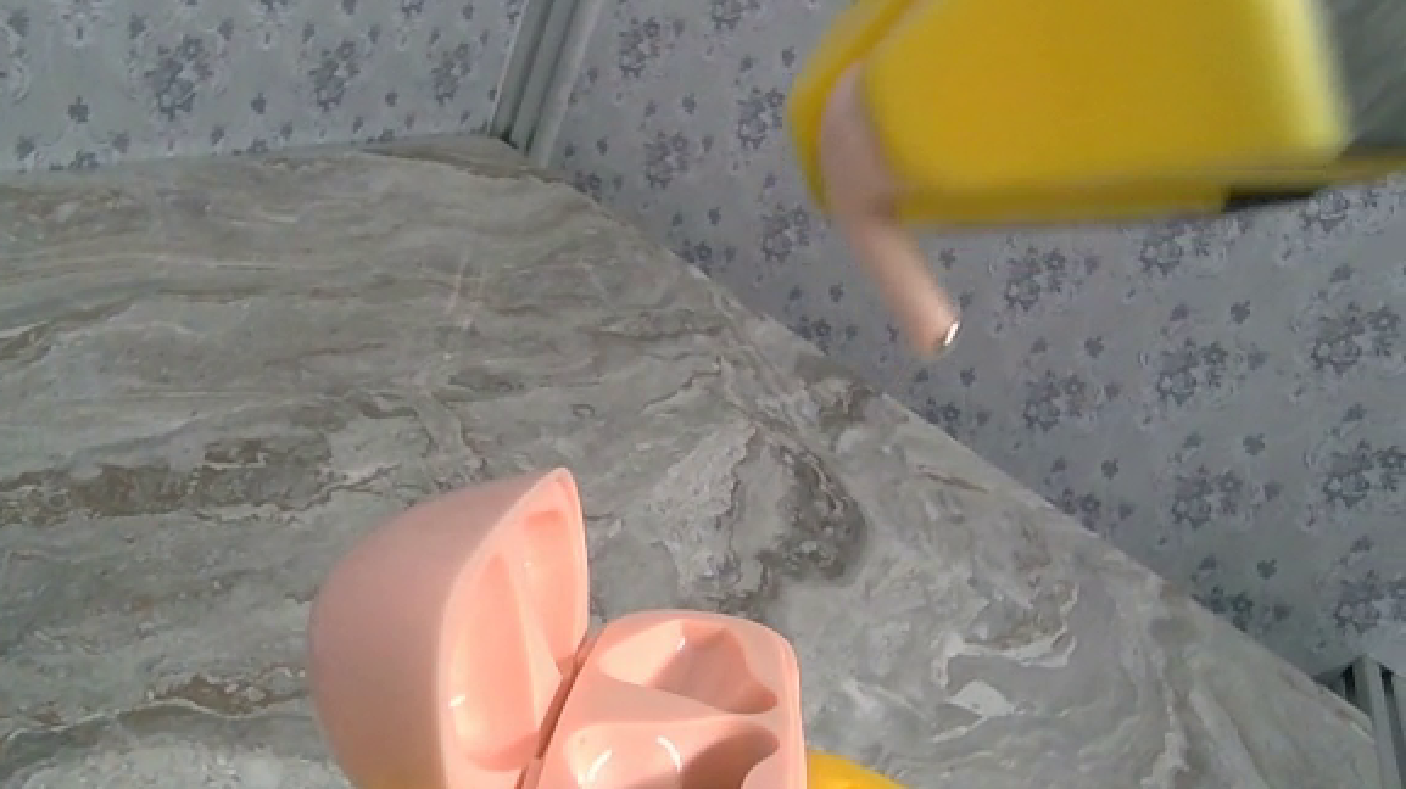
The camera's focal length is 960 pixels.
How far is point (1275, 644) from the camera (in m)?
0.643
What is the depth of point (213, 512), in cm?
34.6
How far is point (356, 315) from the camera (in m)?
0.482
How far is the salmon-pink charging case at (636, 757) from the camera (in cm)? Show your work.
Actual size ≈ 3.5 cm
Endpoints: (339, 764), (802, 754)
Size in pixels = √((802 − 339)² + (764 − 754)²) = 463 px
Depth = focal length × actual size / size in pixels = 960 × 3.5 / 463 = 7.3 cm
